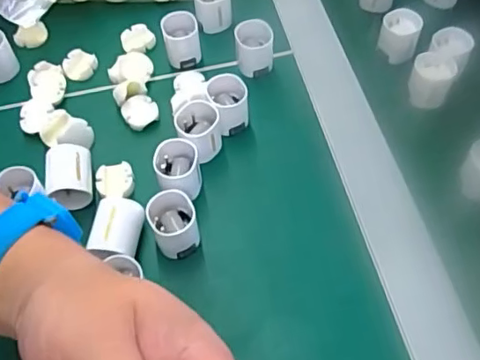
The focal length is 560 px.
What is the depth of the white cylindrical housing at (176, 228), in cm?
35.6
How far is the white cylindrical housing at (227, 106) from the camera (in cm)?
40.7
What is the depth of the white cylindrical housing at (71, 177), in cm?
38.1
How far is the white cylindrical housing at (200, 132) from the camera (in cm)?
39.7
